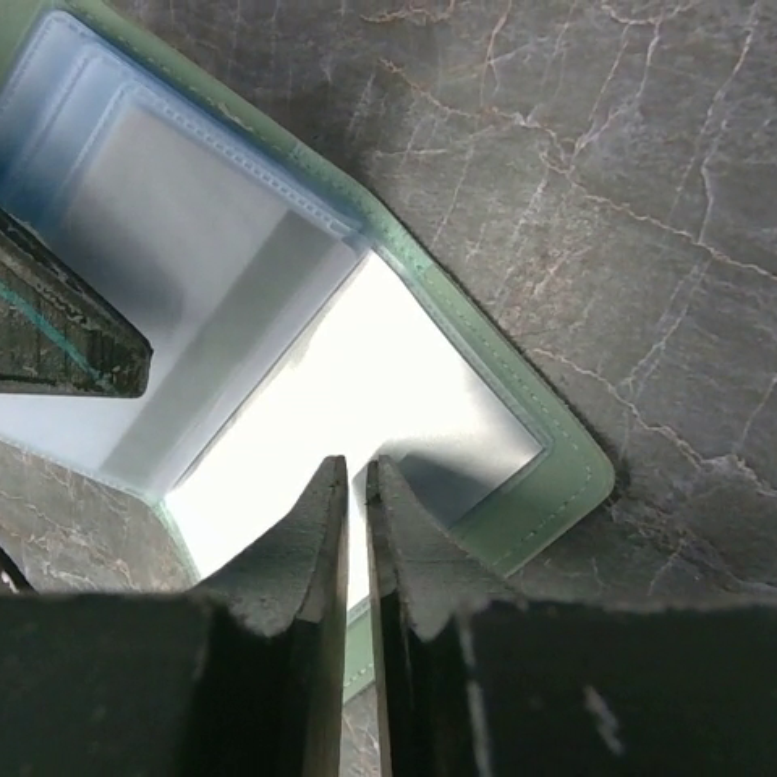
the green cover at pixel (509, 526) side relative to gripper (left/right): right
